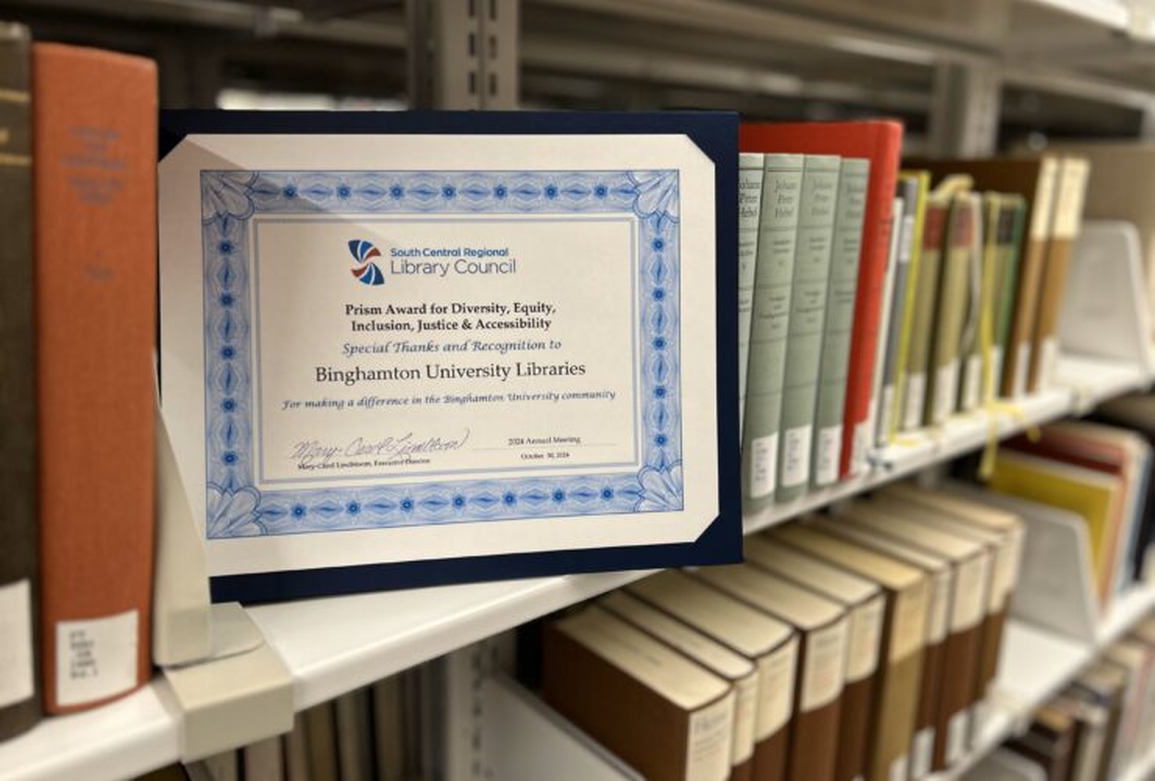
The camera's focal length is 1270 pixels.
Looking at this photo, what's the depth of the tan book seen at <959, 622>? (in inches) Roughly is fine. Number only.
38
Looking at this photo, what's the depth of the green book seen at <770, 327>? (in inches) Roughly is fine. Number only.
28
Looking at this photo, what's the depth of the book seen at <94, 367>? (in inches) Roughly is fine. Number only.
20
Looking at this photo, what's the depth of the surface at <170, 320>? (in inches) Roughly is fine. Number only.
23
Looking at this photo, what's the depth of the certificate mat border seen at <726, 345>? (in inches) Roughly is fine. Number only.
26
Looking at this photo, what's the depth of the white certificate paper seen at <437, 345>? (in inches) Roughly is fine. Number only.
25
